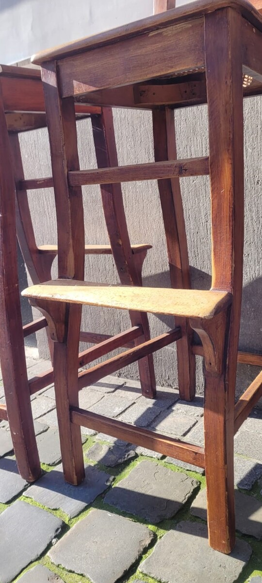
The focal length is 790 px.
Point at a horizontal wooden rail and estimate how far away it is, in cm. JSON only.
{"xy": [141, 172], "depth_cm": 123.7}
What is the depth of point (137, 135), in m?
1.825
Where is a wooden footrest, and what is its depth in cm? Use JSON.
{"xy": [134, 298], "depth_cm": 115.8}
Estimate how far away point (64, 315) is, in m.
1.378
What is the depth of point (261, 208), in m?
1.647
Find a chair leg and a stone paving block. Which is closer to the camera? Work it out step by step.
Chair leg: pixel (175, 245), depth ≈ 168.4 cm
Stone paving block: pixel (151, 491), depth ≈ 142.5 cm
Comparison: 142.5 < 168.4
Closer: stone paving block
